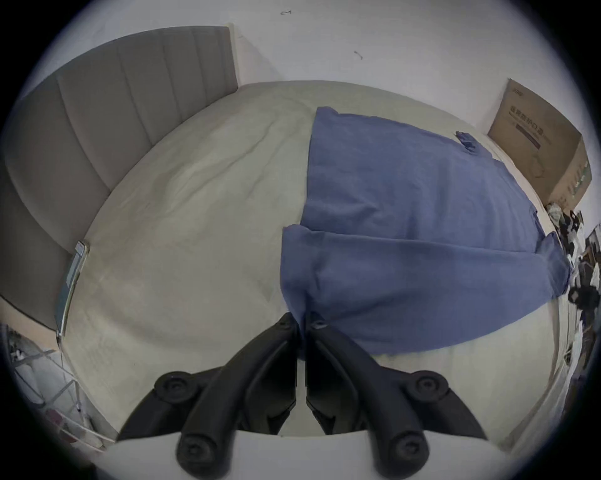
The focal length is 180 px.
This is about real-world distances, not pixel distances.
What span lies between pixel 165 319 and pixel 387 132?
411 millimetres

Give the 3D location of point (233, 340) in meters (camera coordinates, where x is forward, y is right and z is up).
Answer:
(0.108, -0.047, -0.070)

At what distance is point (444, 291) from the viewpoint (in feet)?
0.407

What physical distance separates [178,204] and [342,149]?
0.227m

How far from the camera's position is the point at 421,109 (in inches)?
17.75

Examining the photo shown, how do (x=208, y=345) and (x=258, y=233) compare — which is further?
(x=258, y=233)

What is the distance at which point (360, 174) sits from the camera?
199 millimetres

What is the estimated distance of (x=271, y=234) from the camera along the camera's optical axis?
0.153 m

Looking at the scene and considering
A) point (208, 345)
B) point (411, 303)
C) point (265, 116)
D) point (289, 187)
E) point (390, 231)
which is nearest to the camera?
point (208, 345)

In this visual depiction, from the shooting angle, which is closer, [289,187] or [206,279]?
[206,279]

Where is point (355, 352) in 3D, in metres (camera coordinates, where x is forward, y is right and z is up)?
(0.065, 0.024, -0.048)

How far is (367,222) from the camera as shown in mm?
164

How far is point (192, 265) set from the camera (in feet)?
0.452

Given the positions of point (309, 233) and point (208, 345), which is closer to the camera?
point (208, 345)

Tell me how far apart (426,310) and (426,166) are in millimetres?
217

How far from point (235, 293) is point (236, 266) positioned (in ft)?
0.076

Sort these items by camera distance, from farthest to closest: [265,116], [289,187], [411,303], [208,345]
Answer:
[265,116] > [289,187] > [411,303] > [208,345]

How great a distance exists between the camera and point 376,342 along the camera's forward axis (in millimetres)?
117

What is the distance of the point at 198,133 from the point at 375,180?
14.08 inches

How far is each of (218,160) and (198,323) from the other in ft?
0.701

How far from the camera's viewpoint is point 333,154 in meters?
0.217

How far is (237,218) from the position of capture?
0.536 ft

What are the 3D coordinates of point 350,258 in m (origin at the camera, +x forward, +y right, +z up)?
(0.143, 0.041, -0.015)
